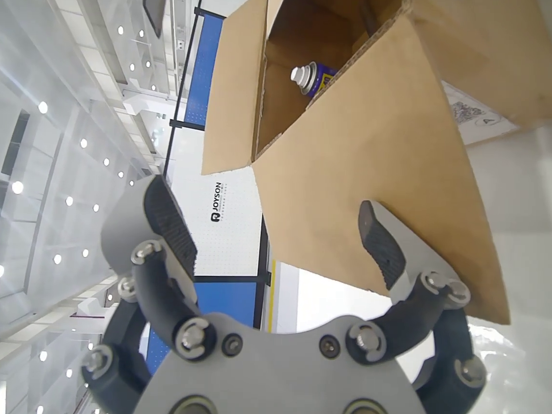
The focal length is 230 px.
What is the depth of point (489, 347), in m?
0.164
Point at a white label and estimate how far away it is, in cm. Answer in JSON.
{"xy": [478, 123], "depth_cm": 15.8}
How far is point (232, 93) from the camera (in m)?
0.362
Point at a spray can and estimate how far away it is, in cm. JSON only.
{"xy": [311, 77], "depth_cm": 30.9}
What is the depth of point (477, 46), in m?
0.097
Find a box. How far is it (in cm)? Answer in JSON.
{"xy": [448, 1], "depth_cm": 8.8}
